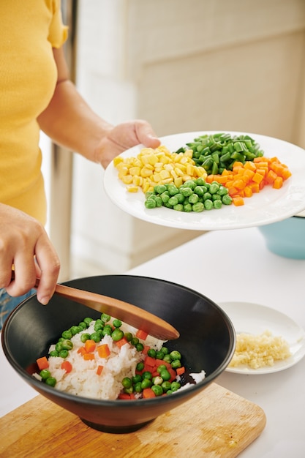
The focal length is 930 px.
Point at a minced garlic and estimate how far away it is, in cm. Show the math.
Pixel: (259, 350)
Endpoints: (234, 353), (288, 347)
Apparent size = sqrt((288 - 234)^2 + (353 - 347)^2) = 54 px
Actual size ≈ 6.6 cm
Distance from the camera = focal length * actual size / apparent size = 930 * 6.6 / 54 = 113.7 cm
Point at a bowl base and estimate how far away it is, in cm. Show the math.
Pixel: (116, 428)
Endpoints: (83, 422), (153, 421)
Apparent size = sqrt((153 - 83)^2 + (422 - 421)^2) = 70 px
Actual size ≈ 7.4 cm
Distance from the camera = focal length * actual size / apparent size = 930 * 7.4 / 70 = 98.3 cm
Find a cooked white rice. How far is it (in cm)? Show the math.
Pixel: (88, 369)
Endpoints: (36, 377), (162, 344)
Apparent size = sqrt((162 - 36)^2 + (377 - 344)^2) = 130 px
Actual size ≈ 14.0 cm
Distance from the camera = focal length * actual size / apparent size = 930 * 14.0 / 130 = 100.2 cm
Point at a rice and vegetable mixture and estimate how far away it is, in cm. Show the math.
Pixel: (112, 362)
Endpoints: (37, 359), (204, 372)
Apparent size = sqrt((204 - 37)^2 + (372 - 359)^2) = 168 px
Actual size ≈ 18.4 cm
Distance from the camera = focal length * actual size / apparent size = 930 * 18.4 / 168 = 101.9 cm
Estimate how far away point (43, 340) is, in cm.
105.7
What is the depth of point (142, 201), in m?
1.229
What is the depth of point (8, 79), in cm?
121.9
